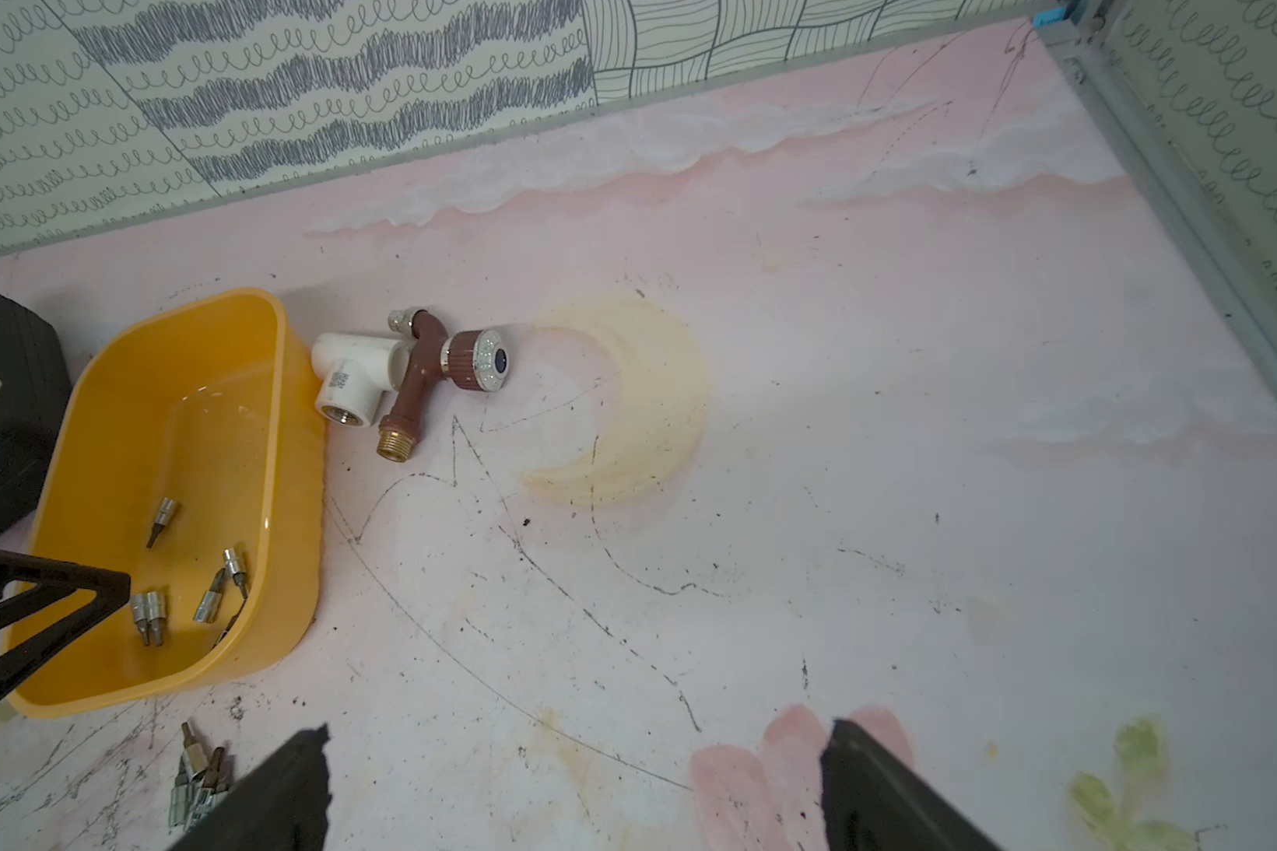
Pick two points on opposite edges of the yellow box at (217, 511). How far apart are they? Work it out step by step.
Actual size ≈ 17.5 cm
Opposite edges: (44, 490), (321, 525)
Apparent size = √((321 - 44)² + (525 - 490)²) = 279 px
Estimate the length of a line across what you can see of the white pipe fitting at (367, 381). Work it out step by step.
Actual size ≈ 5.2 cm
Opposite edges: (321, 377), (400, 384)
Apparent size = √((400 - 321)² + (384 - 377)²) = 79 px
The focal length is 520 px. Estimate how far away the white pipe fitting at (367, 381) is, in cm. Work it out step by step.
Distance from the camera = focal length · actual size / apparent size = 520 · 5.2 / 79 = 34.2 cm
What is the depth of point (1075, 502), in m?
0.262
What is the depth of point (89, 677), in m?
0.311
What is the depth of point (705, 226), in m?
0.384
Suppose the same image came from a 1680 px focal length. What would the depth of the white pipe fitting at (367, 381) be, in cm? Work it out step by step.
Distance from the camera = focal length · actual size / apparent size = 1680 · 5.2 / 79 = 110.6 cm
